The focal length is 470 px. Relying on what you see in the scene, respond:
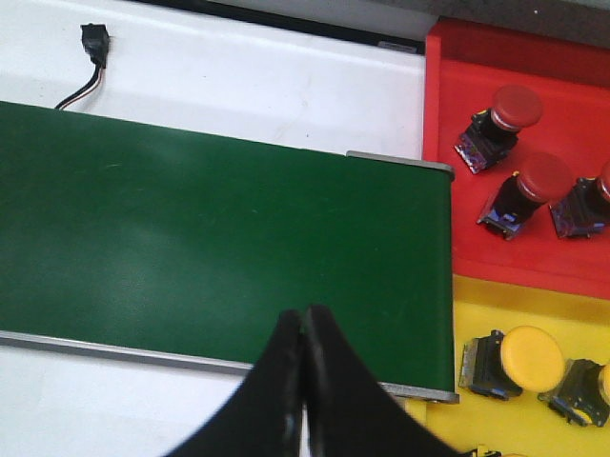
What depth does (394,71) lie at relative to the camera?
0.46 meters

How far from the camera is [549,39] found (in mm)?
427

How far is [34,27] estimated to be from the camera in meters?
0.44

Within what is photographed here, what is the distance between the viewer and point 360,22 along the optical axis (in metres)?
0.46

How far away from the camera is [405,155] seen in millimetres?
421

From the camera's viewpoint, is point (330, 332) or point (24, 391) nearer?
point (330, 332)

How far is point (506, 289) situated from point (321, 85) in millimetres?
242

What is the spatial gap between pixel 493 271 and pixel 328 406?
1.012 feet

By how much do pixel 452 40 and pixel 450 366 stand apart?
12.15 inches

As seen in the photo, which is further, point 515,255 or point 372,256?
point 515,255

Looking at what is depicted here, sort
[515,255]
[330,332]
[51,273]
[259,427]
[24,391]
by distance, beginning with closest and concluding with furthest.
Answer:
[259,427]
[330,332]
[51,273]
[24,391]
[515,255]

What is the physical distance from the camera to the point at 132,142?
1.045 ft

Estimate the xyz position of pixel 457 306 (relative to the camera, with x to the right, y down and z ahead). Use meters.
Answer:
(0.120, 0.069, 0.366)

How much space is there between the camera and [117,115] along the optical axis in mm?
407

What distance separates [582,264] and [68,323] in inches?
15.10

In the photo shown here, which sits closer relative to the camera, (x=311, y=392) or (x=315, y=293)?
(x=311, y=392)

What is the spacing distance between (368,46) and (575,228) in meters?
0.25

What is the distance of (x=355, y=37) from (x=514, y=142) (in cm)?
18.8

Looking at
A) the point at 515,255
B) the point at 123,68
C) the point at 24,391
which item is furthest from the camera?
the point at 123,68

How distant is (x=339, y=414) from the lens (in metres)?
0.07

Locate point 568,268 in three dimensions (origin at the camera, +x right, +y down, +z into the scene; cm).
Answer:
(21.8, 4.2, 38.6)

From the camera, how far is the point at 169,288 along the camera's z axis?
11.11 inches

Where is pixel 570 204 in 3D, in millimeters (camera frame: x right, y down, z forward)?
(216, -11, 381)
